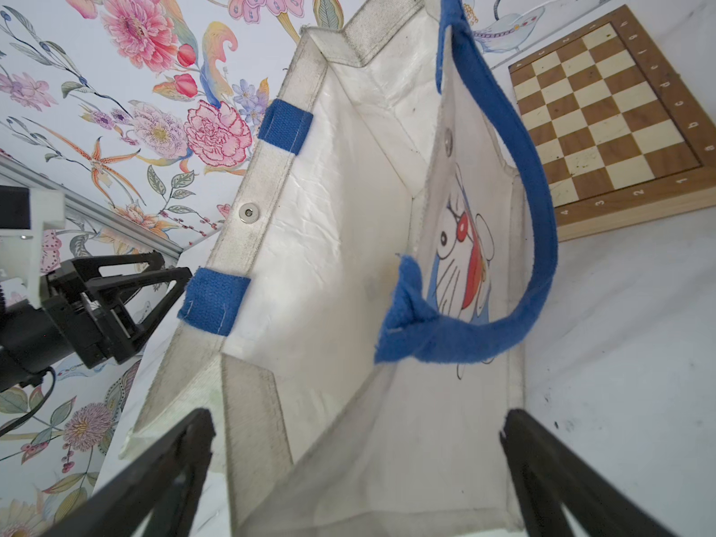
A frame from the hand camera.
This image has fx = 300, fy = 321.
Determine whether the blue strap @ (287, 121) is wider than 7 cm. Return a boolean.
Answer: false
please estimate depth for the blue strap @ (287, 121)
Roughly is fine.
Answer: 25 cm
